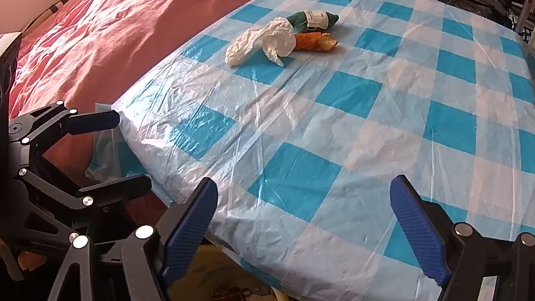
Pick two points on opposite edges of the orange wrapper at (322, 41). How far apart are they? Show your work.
Actual size ≈ 5.3 cm
Endpoints: (295, 41), (338, 42)
Apparent size = √((338 - 295)² + (42 - 41)²) = 43 px
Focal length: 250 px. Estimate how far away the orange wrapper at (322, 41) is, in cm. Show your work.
Depth = focal length · actual size / apparent size = 250 · 5.3 / 43 = 30.8 cm
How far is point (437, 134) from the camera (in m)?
0.208
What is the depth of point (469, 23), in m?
0.346
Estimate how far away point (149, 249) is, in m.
0.062
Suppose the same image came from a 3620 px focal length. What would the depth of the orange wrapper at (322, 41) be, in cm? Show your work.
Depth = focal length · actual size / apparent size = 3620 · 5.3 / 43 = 446.2 cm
